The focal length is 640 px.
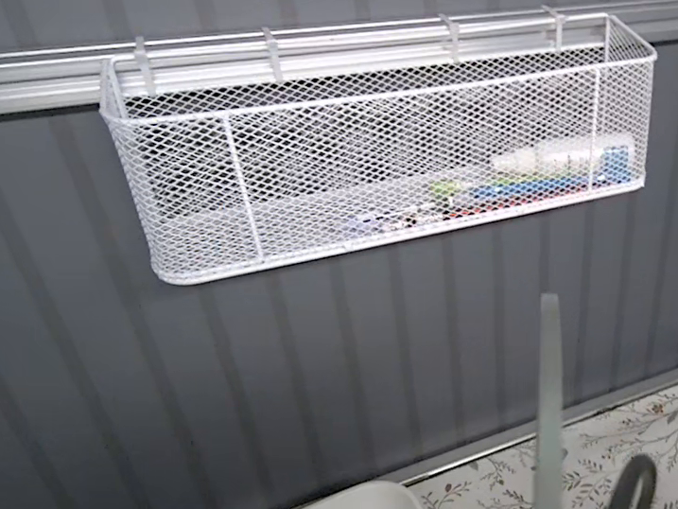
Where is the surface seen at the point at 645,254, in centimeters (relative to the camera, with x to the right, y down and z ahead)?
(37.0, -0.4, 71.6)

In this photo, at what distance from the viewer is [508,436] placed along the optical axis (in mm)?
774

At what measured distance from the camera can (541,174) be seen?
0.53m

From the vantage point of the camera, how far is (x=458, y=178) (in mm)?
492

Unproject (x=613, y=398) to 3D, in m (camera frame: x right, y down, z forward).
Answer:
(0.358, 0.179, 0.777)

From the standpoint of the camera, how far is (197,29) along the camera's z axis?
53.9 centimetres

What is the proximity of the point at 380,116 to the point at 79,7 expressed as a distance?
0.22 meters

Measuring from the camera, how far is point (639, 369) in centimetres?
80.7

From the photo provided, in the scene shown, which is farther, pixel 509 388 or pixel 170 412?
pixel 509 388

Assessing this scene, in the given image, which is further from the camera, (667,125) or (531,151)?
(667,125)

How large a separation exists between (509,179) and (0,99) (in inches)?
13.73

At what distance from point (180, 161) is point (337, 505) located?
14.67 inches

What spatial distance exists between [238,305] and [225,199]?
0.20 m

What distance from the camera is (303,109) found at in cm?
43.7

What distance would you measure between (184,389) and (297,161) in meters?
0.31

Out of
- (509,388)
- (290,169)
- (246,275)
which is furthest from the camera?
(509,388)

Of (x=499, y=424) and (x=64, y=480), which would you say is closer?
(x=64, y=480)

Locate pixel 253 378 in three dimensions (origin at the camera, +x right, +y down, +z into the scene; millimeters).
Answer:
(-76, 118, 686)

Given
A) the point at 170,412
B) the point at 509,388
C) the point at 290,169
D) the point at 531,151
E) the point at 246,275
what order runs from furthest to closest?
the point at 509,388, the point at 170,412, the point at 246,275, the point at 531,151, the point at 290,169

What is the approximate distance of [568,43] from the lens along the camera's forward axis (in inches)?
21.79

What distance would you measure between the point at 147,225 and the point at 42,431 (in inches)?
11.51

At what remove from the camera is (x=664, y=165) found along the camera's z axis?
2.182 feet

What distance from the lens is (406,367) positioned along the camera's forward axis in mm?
722
